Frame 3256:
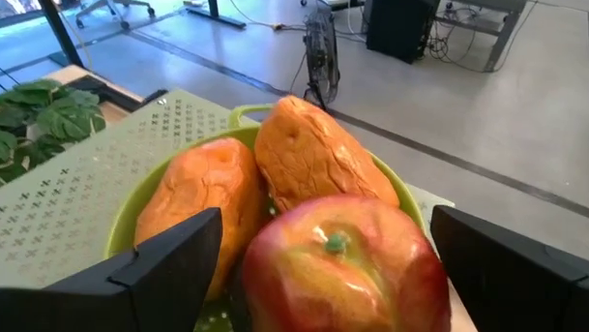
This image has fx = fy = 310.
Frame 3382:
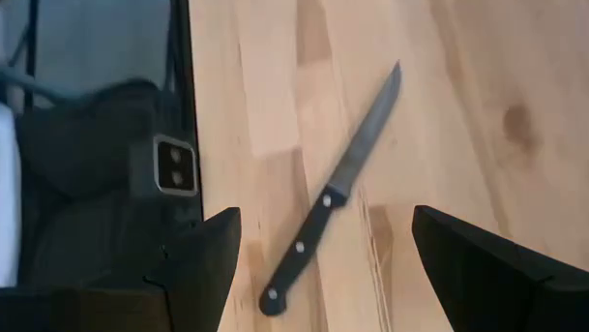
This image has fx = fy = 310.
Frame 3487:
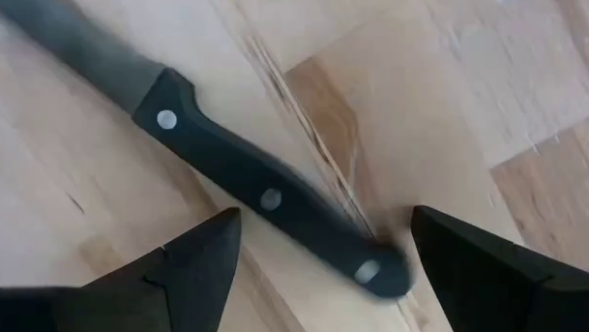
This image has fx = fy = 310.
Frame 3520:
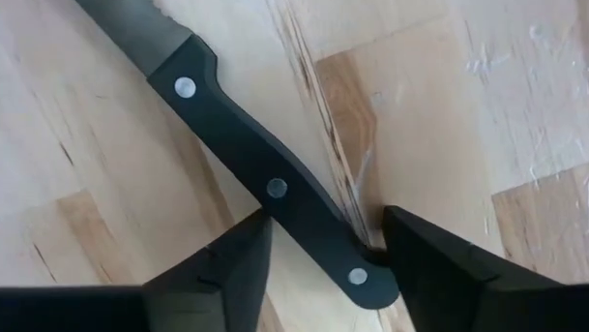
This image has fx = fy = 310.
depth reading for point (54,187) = 11cm
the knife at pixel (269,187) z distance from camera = 10cm
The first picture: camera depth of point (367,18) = 261cm
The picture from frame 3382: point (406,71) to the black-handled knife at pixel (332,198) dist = 12cm
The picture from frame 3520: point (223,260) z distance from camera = 7cm
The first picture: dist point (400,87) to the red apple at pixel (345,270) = 236cm
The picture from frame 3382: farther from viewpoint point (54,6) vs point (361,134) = point (54,6)
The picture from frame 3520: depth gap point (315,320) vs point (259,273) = 4cm
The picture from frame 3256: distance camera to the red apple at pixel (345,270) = 8cm
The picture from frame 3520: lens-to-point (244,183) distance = 10cm
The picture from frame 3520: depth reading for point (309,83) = 10cm
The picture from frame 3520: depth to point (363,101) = 10cm
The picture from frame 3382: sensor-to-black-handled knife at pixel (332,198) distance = 23cm
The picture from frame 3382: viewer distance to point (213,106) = 29cm
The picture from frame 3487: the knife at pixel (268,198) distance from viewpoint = 10cm
